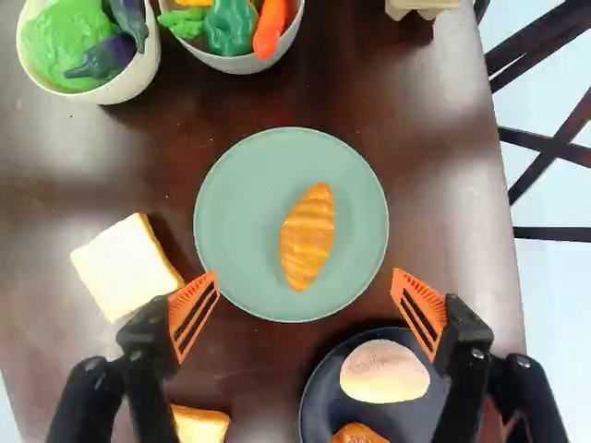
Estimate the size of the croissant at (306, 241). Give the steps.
True size ≈ 12.3 cm
Edges: (306, 190), (306, 287)
Size in the image = 287 - 190 = 97 px
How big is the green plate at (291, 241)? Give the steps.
True size ≈ 25.6 cm
Edges: (291, 127), (291, 321)
Size in the image = 321 - 127 = 194 px
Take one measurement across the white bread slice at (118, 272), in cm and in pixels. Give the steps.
True size ≈ 11.5 cm
Edges: (88, 289), (161, 248)
Size in the image = sqrt((161 - 88)^2 + (289 - 248)^2) = 84 px
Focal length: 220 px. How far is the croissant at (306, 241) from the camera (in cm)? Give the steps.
Depth = focal length * true size / size in the image = 220 * 12.3 / 97 = 27.9 cm
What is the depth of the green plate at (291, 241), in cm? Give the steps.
Depth = focal length * true size / size in the image = 220 * 25.6 / 194 = 29.0 cm
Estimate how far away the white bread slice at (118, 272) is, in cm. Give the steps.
Depth = focal length * true size / size in the image = 220 * 11.5 / 84 = 30.1 cm
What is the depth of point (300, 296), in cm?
30.4
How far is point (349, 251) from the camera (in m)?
0.30
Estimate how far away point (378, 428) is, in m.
0.31
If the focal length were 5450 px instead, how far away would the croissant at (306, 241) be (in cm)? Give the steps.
Depth = focal length * true size / size in the image = 5450 * 12.3 / 97 = 691.1 cm
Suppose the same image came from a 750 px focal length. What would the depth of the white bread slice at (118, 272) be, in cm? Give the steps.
Depth = focal length * true size / size in the image = 750 * 11.5 / 84 = 102.7 cm
